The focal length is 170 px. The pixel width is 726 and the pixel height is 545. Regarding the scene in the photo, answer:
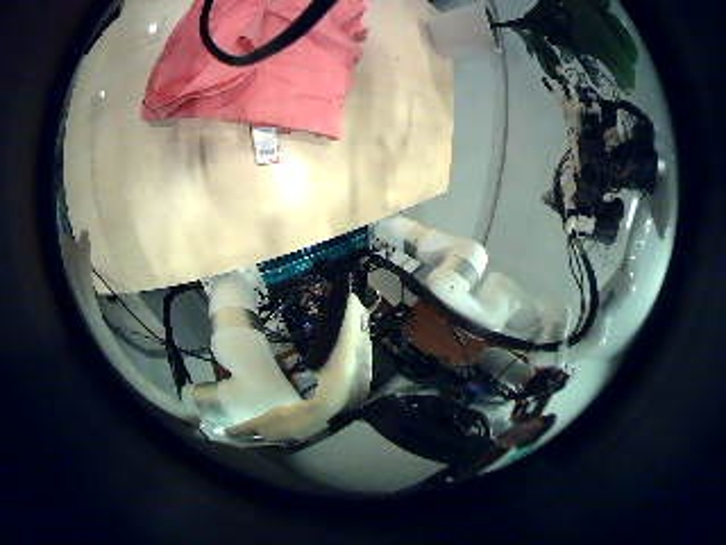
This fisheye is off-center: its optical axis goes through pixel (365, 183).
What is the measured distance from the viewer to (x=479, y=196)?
100.8 cm

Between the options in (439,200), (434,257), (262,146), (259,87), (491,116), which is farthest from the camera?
(439,200)

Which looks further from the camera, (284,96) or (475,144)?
(475,144)

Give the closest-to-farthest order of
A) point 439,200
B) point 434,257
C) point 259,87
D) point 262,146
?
point 259,87 → point 262,146 → point 434,257 → point 439,200

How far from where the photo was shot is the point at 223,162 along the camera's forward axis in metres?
0.218

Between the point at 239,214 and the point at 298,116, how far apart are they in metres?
0.192

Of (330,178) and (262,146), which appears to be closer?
(262,146)

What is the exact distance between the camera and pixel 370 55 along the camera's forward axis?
338 millimetres

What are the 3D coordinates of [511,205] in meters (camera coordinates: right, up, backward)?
(0.895, -0.132, -0.845)

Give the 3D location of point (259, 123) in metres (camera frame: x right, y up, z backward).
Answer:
(-0.143, 0.081, -0.201)

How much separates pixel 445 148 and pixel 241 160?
0.661 metres

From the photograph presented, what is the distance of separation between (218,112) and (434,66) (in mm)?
619

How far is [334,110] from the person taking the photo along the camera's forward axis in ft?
0.822

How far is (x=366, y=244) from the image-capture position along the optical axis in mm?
527

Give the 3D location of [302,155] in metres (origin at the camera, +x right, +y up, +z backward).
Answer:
(-0.115, 0.052, -0.303)

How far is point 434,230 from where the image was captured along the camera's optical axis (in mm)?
425

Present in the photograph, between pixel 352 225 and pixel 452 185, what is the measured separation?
38.91 inches

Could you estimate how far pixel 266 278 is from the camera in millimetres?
341

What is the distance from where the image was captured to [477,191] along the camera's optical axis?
3.335 ft

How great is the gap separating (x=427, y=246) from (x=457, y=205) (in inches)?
36.03

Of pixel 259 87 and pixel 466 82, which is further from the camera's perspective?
pixel 466 82

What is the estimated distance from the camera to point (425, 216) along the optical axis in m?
1.393

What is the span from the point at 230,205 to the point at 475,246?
490 millimetres
